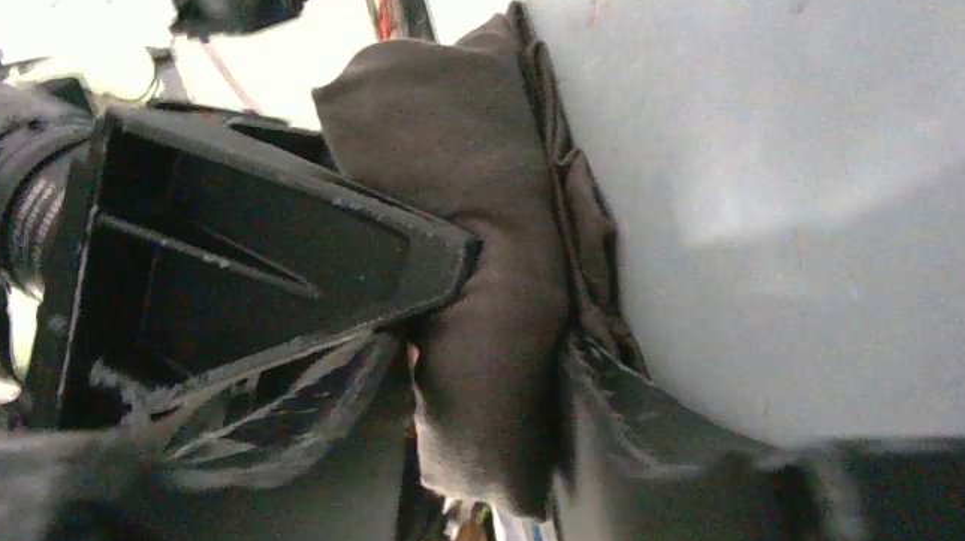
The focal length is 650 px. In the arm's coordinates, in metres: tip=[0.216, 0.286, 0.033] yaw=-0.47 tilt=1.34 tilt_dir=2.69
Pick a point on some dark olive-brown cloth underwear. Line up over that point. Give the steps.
Dark olive-brown cloth underwear: pixel (440, 115)
Where the gripper would land: (477, 323)
Gap right in the picture: about -0.026 m
Gap up in the picture: about 0.041 m
Picture right, in the arm's axes = (cos(yaw), sin(yaw)) = (cos(-0.47), sin(-0.47)) = (0.892, -0.453)
Picture up, in the arm's axes = (-sin(yaw), cos(yaw)) = (0.453, 0.892)
Move = gap right * picture right + gap up * picture up = -0.026 * (0.892, -0.453) + 0.041 * (0.453, 0.892) = (-0.005, 0.048) m
New position = tip + move = (0.216, 0.286) + (-0.005, 0.048) = (0.211, 0.334) m
Distance to move = sqrt((-0.005)^2 + 0.048^2) = 0.048 m
Lined up already (within 0.02 m)? 0.048 >= 0.02, so no
